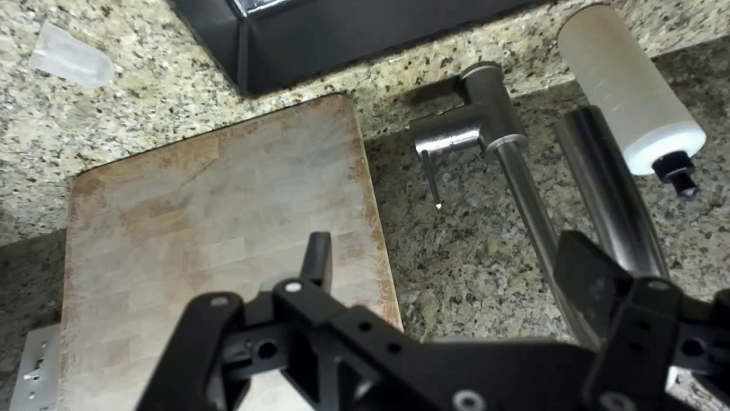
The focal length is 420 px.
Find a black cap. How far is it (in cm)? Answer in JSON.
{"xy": [673, 167], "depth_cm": 35.2}
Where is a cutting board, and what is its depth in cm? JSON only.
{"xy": [196, 214], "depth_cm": 47.4}
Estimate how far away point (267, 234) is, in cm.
44.5
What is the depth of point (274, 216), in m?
0.45
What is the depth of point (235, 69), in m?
0.49
